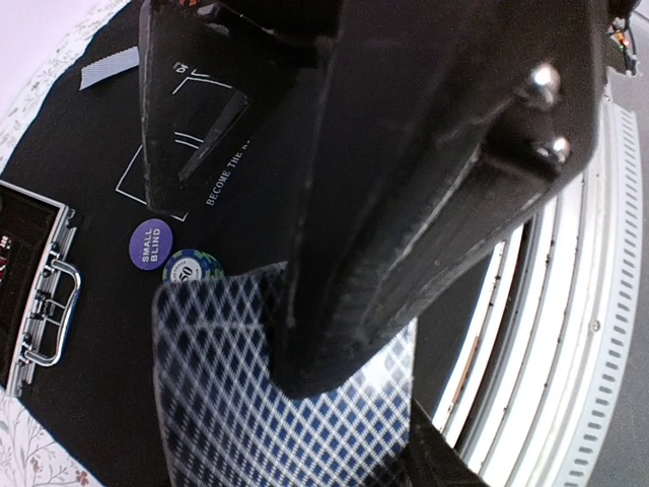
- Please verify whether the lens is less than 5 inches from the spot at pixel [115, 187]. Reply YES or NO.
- NO
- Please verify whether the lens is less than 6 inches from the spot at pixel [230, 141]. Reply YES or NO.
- YES
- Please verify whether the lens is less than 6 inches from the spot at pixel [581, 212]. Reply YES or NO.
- NO
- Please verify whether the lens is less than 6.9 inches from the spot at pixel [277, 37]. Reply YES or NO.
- YES
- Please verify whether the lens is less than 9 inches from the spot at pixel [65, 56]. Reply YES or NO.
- NO
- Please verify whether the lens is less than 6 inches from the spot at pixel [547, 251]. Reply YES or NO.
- NO
